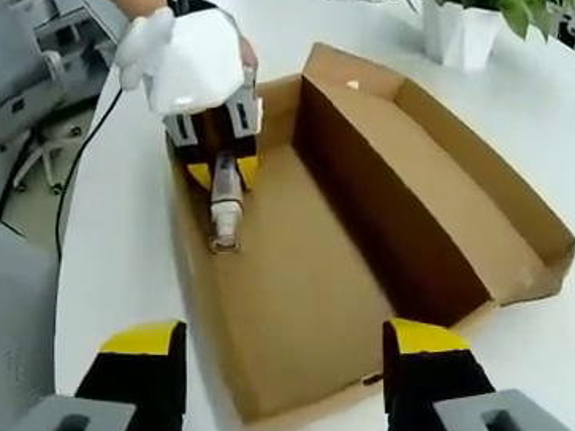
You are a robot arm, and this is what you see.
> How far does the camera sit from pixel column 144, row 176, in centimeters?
39.1 centimeters
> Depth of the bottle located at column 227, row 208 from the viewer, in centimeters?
30.2 centimeters
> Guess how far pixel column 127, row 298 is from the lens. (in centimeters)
28.5 centimeters
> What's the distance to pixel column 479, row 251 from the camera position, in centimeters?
19.9 centimeters
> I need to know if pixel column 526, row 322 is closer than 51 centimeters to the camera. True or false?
true
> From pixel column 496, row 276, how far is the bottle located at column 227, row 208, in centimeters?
22.9 centimeters
